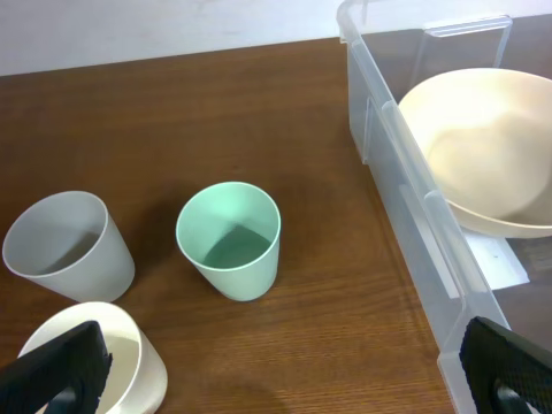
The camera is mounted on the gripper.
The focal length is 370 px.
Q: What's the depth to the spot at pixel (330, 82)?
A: 492 millimetres, roughly.
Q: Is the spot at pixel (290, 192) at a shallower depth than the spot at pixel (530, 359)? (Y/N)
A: N
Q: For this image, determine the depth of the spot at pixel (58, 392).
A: That's 77 millimetres.
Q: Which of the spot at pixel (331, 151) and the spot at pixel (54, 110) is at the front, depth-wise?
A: The spot at pixel (331, 151) is in front.
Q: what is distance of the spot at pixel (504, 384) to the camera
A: 78 millimetres.
